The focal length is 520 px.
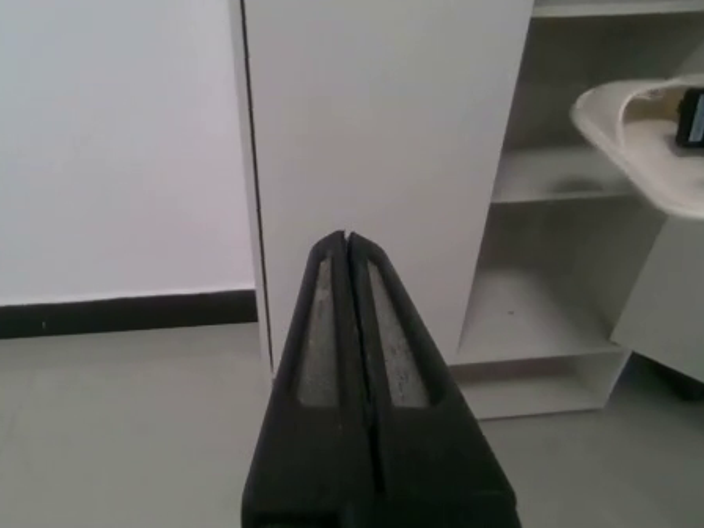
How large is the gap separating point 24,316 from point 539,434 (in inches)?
25.28

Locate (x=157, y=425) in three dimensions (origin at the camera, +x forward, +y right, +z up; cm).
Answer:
(55.9, -22.2, -18.3)

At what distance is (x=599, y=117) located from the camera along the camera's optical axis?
340 millimetres

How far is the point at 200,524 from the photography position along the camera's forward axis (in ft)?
1.585

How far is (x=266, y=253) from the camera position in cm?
40.2

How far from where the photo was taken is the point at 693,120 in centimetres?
29.3

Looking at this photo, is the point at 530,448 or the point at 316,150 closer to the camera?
the point at 316,150

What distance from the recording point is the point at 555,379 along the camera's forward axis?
0.636m

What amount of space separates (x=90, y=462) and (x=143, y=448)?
0.057 meters

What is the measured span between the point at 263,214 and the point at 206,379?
30.8 centimetres

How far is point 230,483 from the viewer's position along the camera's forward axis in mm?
516

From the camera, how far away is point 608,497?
543mm

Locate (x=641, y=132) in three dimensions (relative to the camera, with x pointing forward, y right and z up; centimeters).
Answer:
(33.0, 17.7, 8.1)

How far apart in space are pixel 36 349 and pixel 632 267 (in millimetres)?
695

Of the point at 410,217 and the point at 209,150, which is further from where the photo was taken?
the point at 209,150

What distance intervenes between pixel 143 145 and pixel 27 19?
15.4cm

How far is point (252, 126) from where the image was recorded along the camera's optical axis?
0.344 meters

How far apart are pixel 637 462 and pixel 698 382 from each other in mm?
140

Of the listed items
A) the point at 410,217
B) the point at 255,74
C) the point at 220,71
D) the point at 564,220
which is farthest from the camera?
the point at 564,220

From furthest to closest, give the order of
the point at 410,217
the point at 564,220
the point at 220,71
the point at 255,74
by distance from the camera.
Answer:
the point at 564,220, the point at 220,71, the point at 410,217, the point at 255,74

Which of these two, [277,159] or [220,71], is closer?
[277,159]

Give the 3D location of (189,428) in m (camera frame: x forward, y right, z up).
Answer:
(0.559, -0.185, -0.185)

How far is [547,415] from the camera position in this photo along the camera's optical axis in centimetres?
61.6
